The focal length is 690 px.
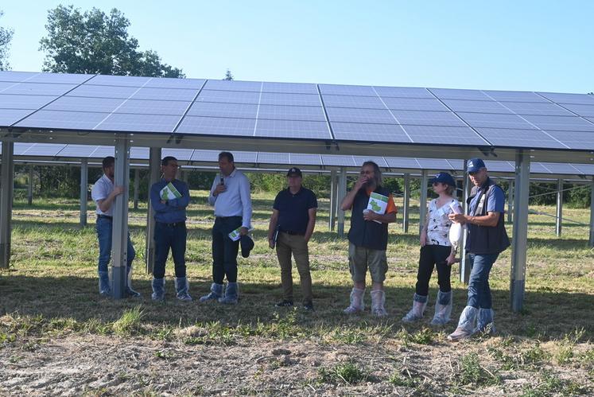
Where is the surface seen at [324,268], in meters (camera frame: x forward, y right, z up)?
(12.80, 0.50, -1.31)

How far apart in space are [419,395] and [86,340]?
3206 millimetres

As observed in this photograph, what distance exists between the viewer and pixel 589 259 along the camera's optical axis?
51.7 ft

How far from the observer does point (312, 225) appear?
8.17 m

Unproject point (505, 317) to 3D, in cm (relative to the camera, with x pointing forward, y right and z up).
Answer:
(834, 253, -144)

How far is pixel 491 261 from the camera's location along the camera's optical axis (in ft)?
22.6

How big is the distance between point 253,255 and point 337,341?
25.5 ft

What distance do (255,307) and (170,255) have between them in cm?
600

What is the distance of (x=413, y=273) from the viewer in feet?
41.3

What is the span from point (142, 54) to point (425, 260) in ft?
174

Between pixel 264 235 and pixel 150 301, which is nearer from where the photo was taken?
pixel 150 301

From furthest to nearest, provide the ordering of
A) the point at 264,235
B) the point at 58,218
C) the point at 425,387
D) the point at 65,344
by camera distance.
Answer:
1. the point at 58,218
2. the point at 264,235
3. the point at 65,344
4. the point at 425,387

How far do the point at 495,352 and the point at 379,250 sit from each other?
6.56 feet

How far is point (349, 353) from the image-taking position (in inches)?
241

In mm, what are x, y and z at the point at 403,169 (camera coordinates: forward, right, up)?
(21812, 3385, 935)

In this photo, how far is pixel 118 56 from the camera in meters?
56.0

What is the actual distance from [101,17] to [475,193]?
56.2 m

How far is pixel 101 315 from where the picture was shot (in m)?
7.44

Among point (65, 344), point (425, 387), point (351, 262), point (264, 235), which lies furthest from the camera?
point (264, 235)

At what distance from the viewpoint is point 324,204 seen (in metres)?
41.4

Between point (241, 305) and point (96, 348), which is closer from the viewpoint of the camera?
point (96, 348)

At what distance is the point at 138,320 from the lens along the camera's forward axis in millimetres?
7145
